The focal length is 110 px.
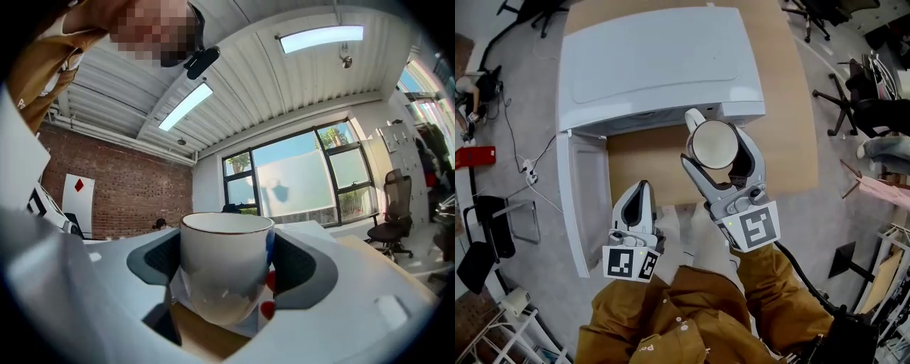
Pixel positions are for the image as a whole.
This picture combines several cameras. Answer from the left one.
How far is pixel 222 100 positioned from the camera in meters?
1.72

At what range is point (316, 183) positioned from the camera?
1.88 meters

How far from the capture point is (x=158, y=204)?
8.351ft

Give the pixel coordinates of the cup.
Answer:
[226,263]

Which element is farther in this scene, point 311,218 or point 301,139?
point 301,139

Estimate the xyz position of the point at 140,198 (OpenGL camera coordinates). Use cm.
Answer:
(-213.4, -41.4, -220.4)

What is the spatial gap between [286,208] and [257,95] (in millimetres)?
2367

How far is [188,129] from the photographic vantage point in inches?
92.78

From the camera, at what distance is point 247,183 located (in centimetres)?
281.0

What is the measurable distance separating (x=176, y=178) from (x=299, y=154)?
11.160 feet

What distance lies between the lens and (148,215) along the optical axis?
2.26 metres

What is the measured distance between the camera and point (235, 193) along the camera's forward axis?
9.754ft

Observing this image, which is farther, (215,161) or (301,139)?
(215,161)

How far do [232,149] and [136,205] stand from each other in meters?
2.86

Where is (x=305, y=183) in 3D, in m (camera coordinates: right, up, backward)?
(1.659, -0.041, -2.021)

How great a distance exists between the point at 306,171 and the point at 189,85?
2779 mm

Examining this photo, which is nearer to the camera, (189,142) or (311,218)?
(311,218)

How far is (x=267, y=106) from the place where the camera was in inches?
74.48
